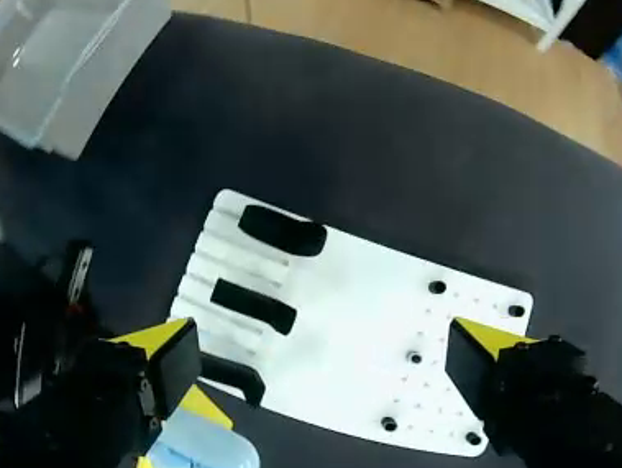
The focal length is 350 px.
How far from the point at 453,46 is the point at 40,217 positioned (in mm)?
1473

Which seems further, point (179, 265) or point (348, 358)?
point (179, 265)

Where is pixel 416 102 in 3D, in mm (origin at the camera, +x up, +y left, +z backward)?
(128, -103, -313)

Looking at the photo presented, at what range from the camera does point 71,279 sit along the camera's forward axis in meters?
0.138

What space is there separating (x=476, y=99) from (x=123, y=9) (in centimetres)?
38.0

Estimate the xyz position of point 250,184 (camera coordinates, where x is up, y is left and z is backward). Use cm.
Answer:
(4.3, 5.4, -30.1)

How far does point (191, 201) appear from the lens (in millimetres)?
299

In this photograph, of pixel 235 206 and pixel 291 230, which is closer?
pixel 291 230

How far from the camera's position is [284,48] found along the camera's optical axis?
1.089 feet

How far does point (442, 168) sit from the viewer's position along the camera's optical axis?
0.977 ft

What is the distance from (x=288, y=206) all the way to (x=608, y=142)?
160.8 centimetres

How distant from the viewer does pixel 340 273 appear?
27.6cm

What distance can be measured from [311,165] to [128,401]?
26.0cm

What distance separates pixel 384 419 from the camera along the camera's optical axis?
24.9cm

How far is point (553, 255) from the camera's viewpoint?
0.905ft

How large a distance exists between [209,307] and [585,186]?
1.295 ft

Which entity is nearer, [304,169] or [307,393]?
[307,393]

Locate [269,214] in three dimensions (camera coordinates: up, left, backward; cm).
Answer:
(1.5, 3.1, -26.2)

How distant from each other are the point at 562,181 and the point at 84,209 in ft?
1.624

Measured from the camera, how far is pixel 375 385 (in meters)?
0.257

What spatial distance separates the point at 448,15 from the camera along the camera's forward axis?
123.4 centimetres
